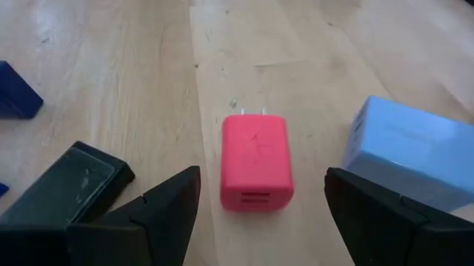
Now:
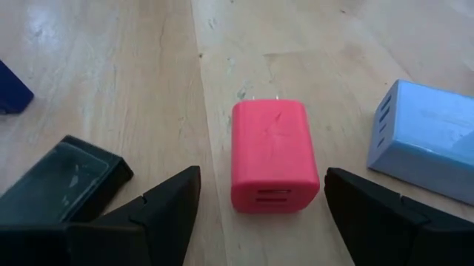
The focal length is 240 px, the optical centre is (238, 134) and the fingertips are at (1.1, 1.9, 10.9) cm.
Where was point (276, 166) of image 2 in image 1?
[258, 174]
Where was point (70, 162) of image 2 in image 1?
[81, 166]
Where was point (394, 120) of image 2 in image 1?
[363, 133]
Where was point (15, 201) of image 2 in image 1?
[35, 200]
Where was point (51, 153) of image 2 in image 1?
[64, 157]
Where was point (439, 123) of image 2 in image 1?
[402, 137]
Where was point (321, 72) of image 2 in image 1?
[306, 82]
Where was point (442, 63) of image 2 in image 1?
[417, 78]
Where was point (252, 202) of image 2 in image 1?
[238, 202]
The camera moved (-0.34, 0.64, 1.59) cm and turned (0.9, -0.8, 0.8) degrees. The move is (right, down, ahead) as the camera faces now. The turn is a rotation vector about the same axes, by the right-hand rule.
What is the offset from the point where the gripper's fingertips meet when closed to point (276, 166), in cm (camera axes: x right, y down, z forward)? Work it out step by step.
In image 1: (258, 174)
Lens distortion: small
Without the rotation = (258, 174) rotated by (-0.9, 0.8, -0.8) degrees = (262, 178)
Disparity in x = 262 − 276 = -14 px
Pixels from centre = 262 − 238 = 24 px
Depth = (focal length × move right − pixels from centre × move ahead) ÷ disparity = (240 × (-0.34) − 24 × 1.59) ÷ (-14) = (-81.6 − 38.16) ÷ (-14) = -119.76 ÷ (-14) = 8.6 cm
Right of the camera = (x − centre x) × depth ÷ focal length = (276 − 238) × 8.6 ÷ 240 = 1.4 cm
Down from the camera = (y − centre y) × depth ÷ focal length = (166 − 134) × 8.6 ÷ 240 = 1.1 cm
From the fingertips = (right, down, depth) − fingertips = (1.4, 1.1, 8.6) − (1.1, 1.9, 10.9) = (0.3, -0.8, -2.3) cm
Would closing now pinch that exact spot? maybe
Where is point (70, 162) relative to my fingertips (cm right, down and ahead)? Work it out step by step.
In image 1: (81, 166)
Lens distortion: small
Without the rotation = (81, 166) rotated by (-0.9, 0.8, -0.8) degrees = (86, 172)
Disparity in x = 86 − 70 = 16 px
Pixels from centre = 86 − 238 = -152 px
Depth = (focal length × move right − pixels from centre × move ahead) ÷ disparity = (240 × (-0.34) − (-152) × 1.59) ÷ 16 = (-81.6 − (-241.68)) ÷ 16 = 160.08 ÷ 16 = 10.0 cm
Right of the camera = (x − centre x) × depth ÷ focal length = (70 − 238) × 10.0 ÷ 240 = -7.0 cm
Down from the camera = (y − centre y) × depth ÷ focal length = (162 − 134) × 10.0 ÷ 240 = 1.2 cm
From the fingertips = (right, down, depth) − fingertips = (-7.0, 1.2, 10.0) − (1.1, 1.9, 10.9) = (-8.1, -0.7, -0.9) cm
Would closing now pinch that exact spot? no
